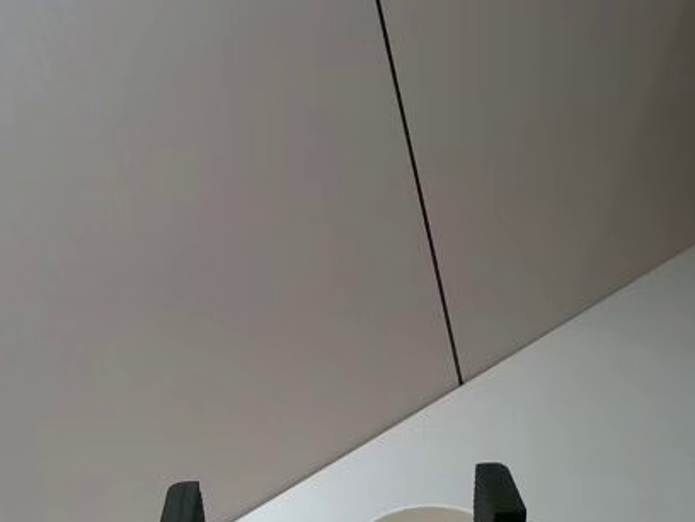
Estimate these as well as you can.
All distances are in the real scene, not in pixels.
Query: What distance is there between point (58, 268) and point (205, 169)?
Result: 12.2cm
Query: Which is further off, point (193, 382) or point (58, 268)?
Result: point (193, 382)
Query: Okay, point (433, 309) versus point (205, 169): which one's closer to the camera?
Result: point (205, 169)
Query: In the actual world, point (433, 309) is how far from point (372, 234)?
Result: 10.1cm
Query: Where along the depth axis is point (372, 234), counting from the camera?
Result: 56.7cm
